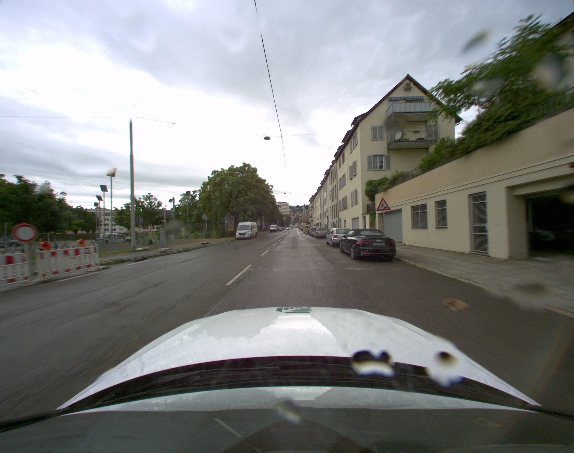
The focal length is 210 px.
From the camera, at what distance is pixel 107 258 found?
11.9 metres

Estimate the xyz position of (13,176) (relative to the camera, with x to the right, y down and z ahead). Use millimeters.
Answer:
(-17729, -3093, 13738)

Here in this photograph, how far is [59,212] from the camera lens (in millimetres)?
15263

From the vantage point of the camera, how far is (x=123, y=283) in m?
6.32

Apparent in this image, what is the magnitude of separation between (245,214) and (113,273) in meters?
26.7

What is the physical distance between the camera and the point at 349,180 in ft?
95.7

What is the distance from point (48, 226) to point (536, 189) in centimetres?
3205

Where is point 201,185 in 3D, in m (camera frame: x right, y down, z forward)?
(-15.40, -6.75, 36.83)

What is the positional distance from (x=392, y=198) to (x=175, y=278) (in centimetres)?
1528

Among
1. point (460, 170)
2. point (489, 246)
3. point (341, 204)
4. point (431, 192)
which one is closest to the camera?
point (489, 246)

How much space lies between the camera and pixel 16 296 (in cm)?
546

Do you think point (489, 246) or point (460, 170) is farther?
point (460, 170)

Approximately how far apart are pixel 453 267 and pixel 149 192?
3002 cm

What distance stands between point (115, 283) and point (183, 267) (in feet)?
7.89

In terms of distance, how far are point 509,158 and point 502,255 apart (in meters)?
3.35

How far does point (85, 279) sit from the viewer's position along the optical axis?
23.9 ft

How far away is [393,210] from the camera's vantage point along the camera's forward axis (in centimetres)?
1704

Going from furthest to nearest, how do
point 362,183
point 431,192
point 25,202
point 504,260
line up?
point 362,183 > point 25,202 > point 431,192 > point 504,260

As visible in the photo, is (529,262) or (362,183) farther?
(362,183)

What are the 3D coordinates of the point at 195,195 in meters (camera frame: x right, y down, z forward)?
(-32.33, -10.05, 72.97)

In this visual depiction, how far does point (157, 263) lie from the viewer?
10109 mm

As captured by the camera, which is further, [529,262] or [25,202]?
[25,202]

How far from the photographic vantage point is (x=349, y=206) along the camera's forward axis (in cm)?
2911
